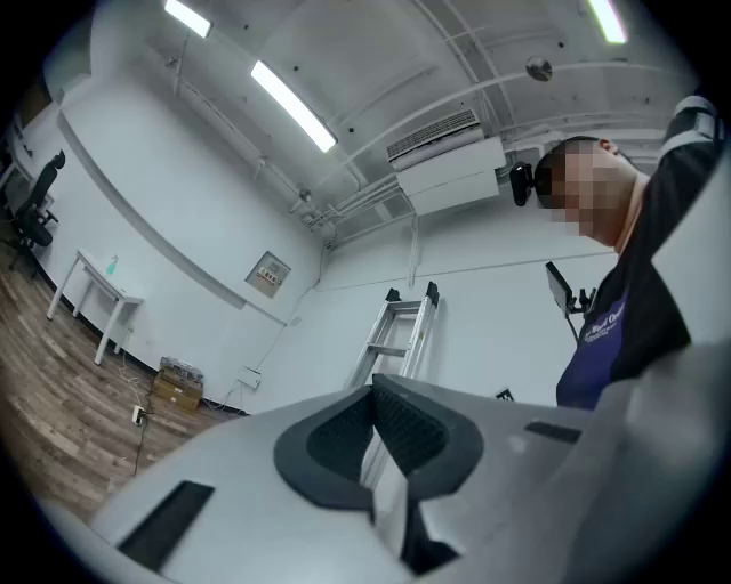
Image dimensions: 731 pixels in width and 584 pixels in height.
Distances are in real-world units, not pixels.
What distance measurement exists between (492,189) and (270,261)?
2830mm

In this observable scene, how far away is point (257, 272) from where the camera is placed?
2146 millimetres

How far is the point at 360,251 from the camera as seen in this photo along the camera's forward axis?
2532 millimetres

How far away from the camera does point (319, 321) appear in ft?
6.792

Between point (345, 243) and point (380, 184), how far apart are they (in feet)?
4.131

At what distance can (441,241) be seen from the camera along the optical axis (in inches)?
65.26

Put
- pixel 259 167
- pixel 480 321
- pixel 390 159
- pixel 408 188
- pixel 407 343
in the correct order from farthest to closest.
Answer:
pixel 259 167
pixel 408 188
pixel 390 159
pixel 407 343
pixel 480 321

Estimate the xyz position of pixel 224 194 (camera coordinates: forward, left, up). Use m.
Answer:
(1.757, 1.977, 1.323)

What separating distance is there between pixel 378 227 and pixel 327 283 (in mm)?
1142

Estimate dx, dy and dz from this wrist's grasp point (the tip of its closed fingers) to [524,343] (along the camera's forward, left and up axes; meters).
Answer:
(0.634, -0.857, -0.242)

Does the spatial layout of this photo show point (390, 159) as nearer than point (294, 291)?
Yes

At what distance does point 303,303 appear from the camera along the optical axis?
8.376ft

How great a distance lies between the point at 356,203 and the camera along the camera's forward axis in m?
2.171

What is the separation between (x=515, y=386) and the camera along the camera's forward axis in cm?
66.1

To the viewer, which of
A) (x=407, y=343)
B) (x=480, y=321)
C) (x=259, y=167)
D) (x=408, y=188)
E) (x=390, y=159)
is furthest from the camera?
(x=259, y=167)

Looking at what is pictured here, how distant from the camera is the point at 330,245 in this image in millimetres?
3064

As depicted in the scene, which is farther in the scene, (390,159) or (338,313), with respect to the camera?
(338,313)

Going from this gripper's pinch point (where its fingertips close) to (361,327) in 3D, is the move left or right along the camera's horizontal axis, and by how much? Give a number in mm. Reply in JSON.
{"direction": "left", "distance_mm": 80}

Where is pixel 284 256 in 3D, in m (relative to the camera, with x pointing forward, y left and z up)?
(2.459, 1.290, 0.537)

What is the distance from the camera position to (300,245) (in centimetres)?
268.0

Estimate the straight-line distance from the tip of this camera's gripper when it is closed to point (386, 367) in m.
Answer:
1.212

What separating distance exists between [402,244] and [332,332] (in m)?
1.298

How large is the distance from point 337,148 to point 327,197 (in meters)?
0.810

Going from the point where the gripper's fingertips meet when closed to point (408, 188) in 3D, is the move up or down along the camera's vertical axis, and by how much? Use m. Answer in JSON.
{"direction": "up", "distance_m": 1.092}

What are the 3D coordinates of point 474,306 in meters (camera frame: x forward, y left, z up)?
(1.070, -0.719, -0.105)

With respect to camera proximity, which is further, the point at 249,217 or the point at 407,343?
the point at 249,217

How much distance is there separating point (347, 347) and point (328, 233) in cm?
207.4
